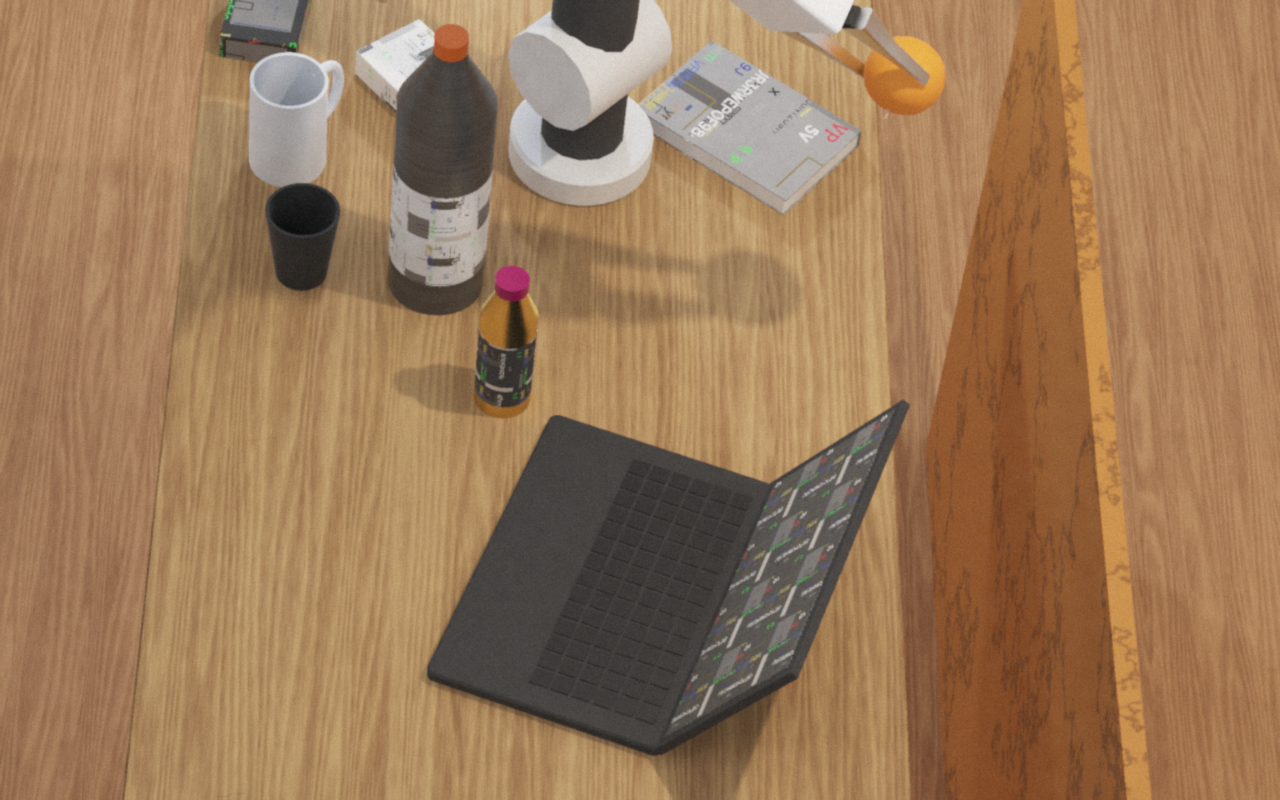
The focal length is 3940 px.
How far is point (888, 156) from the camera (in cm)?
477.6
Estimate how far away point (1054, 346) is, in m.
3.640
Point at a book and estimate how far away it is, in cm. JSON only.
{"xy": [748, 127], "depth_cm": 372.8}
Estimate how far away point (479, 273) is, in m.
3.562
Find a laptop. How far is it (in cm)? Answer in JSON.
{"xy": [655, 582], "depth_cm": 337.7}
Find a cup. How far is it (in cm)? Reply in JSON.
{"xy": [302, 233], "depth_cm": 358.6}
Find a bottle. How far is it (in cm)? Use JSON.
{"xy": [442, 179], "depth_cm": 343.4}
